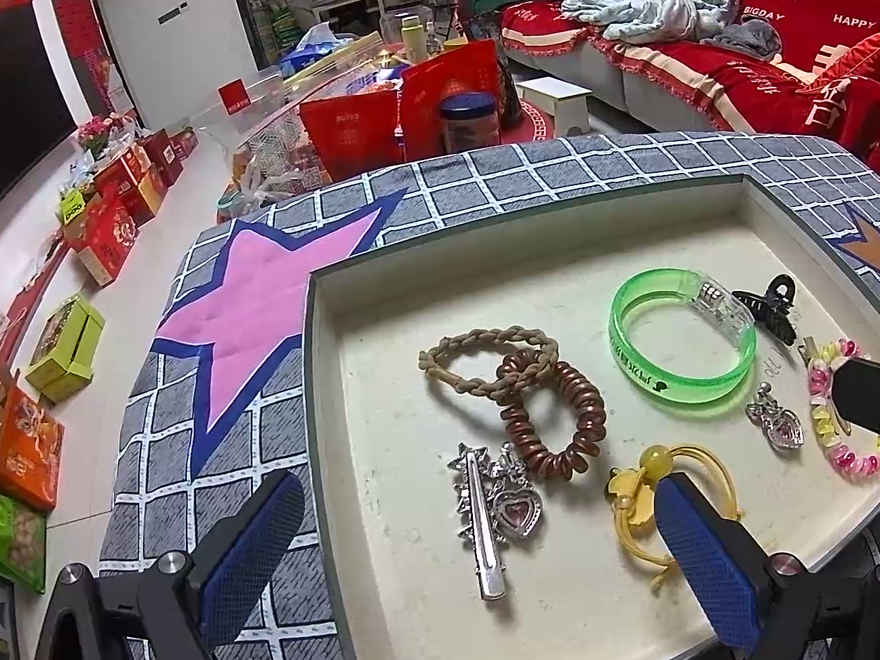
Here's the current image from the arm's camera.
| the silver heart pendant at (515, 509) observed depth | 149 mm |
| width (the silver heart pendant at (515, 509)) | 17 mm |
